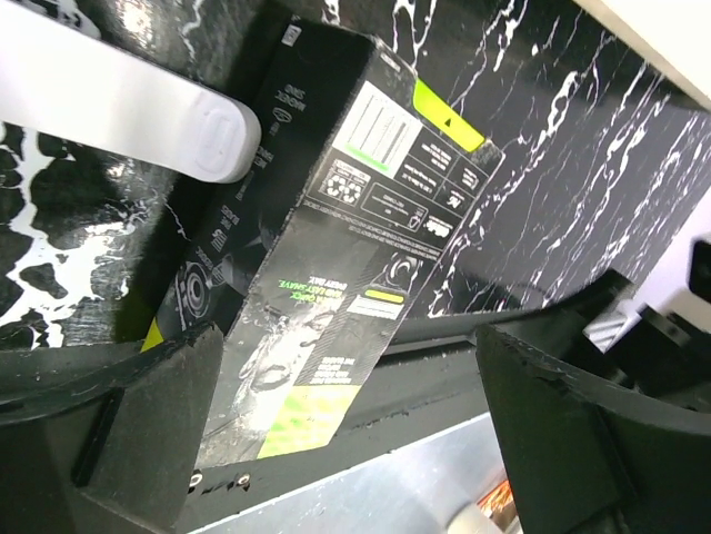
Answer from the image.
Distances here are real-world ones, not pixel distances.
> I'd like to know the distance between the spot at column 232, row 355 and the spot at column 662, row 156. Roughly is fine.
53 centimetres
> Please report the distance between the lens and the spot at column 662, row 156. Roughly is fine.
48 centimetres
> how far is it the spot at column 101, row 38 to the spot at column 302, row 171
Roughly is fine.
7 centimetres
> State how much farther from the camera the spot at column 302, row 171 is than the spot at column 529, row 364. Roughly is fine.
4 centimetres
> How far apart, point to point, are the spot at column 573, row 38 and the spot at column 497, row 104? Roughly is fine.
7 centimetres
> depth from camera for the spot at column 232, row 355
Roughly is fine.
16 centimetres
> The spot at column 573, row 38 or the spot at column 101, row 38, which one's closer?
the spot at column 101, row 38
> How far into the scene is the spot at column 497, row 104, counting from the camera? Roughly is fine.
26 centimetres
